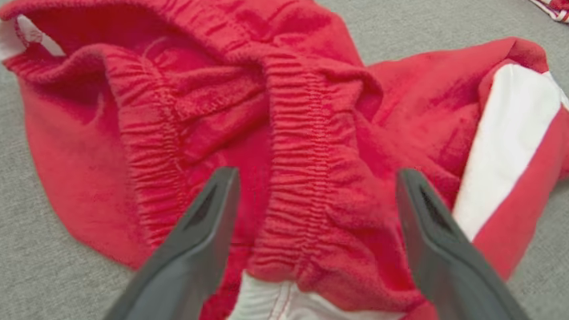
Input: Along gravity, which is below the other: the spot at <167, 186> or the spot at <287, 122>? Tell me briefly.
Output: Of the spot at <167, 186> and the spot at <287, 122>, the spot at <167, 186> is lower.
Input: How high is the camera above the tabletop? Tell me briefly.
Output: The camera is 14.6 cm above the tabletop.
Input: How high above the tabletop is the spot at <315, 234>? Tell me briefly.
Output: Relative to the tabletop, the height of the spot at <315, 234> is 5.4 cm.
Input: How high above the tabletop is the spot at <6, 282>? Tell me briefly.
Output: The spot at <6, 282> is 0.0 cm above the tabletop.
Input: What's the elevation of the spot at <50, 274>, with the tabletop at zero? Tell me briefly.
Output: Measured up from the tabletop, the spot at <50, 274> is at 0.0 cm.
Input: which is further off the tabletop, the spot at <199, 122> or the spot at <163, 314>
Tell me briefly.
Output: Of the spot at <199, 122> and the spot at <163, 314>, the spot at <163, 314> is higher.
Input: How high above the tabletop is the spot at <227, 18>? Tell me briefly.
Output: Relative to the tabletop, the height of the spot at <227, 18> is 6.4 cm.
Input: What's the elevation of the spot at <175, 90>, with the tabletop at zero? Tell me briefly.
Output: The spot at <175, 90> is 5.2 cm above the tabletop.
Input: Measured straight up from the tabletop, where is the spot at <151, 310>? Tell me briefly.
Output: Relative to the tabletop, the height of the spot at <151, 310> is 7.6 cm.
